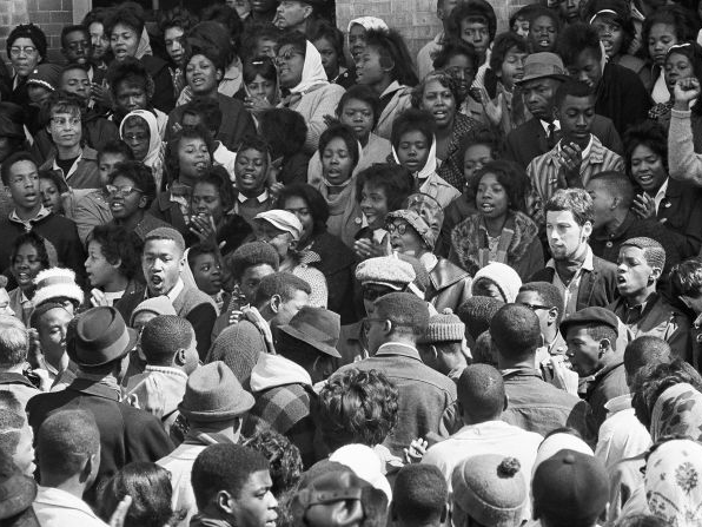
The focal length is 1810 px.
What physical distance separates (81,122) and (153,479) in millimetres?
7356

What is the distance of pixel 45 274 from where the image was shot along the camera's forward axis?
1009 cm

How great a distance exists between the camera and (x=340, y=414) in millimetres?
6447

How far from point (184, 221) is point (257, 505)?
582 centimetres

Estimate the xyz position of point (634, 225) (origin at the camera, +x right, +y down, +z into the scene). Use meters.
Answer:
(1.57, -0.21, 10.01)

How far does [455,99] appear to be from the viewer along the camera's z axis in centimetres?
1155

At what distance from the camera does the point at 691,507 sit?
5368 millimetres

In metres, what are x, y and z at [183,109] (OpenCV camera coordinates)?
(-1.13, -1.04, 12.18)

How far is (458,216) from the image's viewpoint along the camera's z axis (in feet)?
34.7

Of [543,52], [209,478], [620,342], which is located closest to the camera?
[209,478]

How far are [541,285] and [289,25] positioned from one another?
212 inches

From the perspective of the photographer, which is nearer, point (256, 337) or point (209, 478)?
point (209, 478)

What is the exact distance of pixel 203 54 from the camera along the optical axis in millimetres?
12631

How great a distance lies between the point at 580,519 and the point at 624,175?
17.7 ft

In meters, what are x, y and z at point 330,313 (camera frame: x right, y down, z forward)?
(-0.09, 0.21, 7.85)

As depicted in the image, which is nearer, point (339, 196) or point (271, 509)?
point (271, 509)

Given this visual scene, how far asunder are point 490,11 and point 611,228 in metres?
2.96

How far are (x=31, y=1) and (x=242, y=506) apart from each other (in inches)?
440

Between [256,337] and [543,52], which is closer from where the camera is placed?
[256,337]

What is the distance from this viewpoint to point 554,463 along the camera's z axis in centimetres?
520

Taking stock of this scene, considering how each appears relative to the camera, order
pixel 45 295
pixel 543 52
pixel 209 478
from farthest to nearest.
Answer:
pixel 543 52 > pixel 45 295 > pixel 209 478

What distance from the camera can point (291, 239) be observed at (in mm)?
10157

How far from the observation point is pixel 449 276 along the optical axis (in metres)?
9.52
